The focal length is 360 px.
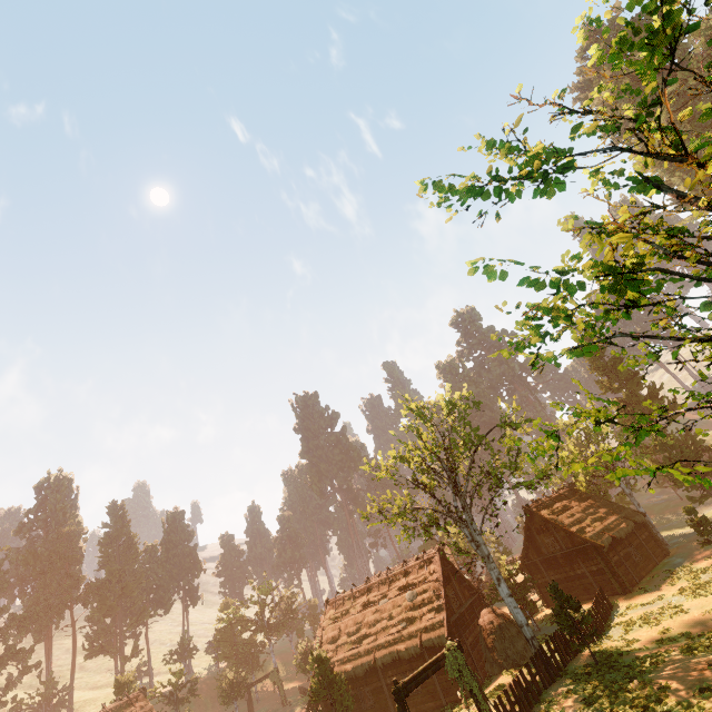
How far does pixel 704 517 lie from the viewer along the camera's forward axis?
26203 mm

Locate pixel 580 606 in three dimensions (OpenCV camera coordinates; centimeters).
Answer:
(1158, 1296, 1839)

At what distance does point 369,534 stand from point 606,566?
58.0 metres

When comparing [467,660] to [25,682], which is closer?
[467,660]

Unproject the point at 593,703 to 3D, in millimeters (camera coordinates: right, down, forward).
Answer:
(9398, 13756, 14086)

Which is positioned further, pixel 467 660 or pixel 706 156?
pixel 467 660

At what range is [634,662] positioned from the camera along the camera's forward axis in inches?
633

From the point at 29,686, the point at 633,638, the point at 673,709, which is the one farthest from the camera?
the point at 29,686

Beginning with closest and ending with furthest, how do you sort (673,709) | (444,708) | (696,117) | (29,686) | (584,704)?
1. (673,709)
2. (584,704)
3. (444,708)
4. (696,117)
5. (29,686)

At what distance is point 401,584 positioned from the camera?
93.8 ft

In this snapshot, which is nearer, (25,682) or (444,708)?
(444,708)

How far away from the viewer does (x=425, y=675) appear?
14.1 meters

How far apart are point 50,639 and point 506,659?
71.3 meters

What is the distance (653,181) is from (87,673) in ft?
373

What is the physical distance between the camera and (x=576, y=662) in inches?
731

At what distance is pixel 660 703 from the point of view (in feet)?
40.4

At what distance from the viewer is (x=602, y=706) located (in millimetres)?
13516

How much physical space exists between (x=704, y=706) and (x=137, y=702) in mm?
43445

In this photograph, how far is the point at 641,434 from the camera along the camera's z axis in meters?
5.14

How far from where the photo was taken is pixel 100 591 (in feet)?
197

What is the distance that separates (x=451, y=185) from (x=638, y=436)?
14.4ft

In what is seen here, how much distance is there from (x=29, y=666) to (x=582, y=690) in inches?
2805

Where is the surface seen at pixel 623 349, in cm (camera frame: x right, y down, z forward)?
(418, -10, 556)
